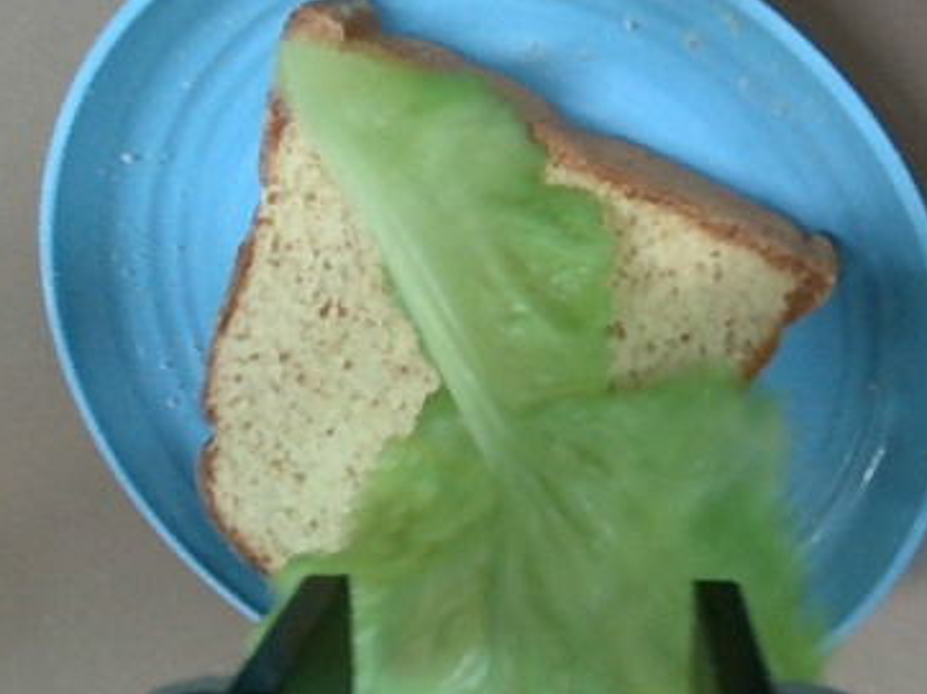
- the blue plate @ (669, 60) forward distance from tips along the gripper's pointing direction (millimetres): 28
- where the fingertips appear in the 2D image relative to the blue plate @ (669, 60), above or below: below
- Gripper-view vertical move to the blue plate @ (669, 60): up
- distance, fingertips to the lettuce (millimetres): 16
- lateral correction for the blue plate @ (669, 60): right
